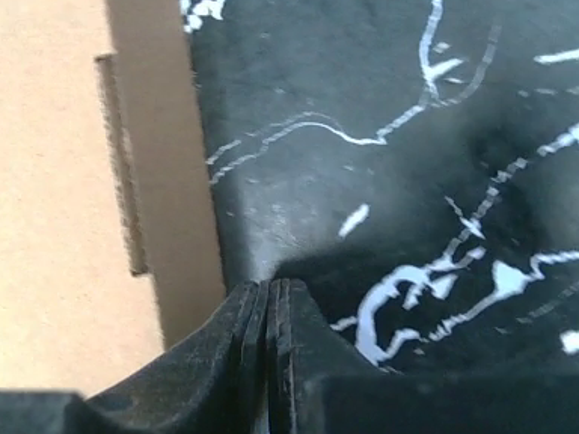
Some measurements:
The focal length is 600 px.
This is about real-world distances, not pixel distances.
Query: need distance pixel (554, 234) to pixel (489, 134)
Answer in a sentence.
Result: A string stretched from pixel (554, 234) to pixel (489, 134) would measure 1.1 in.
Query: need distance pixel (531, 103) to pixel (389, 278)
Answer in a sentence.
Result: A string stretched from pixel (531, 103) to pixel (389, 278) would measure 2.1 in.
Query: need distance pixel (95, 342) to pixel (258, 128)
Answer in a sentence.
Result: A string stretched from pixel (95, 342) to pixel (258, 128) would measure 2.6 in.
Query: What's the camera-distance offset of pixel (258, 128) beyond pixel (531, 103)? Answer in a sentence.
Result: The distance from the camera to pixel (258, 128) exceeds that to pixel (531, 103) by 0.9 in.
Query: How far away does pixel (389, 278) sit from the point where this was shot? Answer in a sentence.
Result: The depth at pixel (389, 278) is 5.8 in.
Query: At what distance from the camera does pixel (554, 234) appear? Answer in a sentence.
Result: The estimated depth of pixel (554, 234) from the camera is 5.3 in.
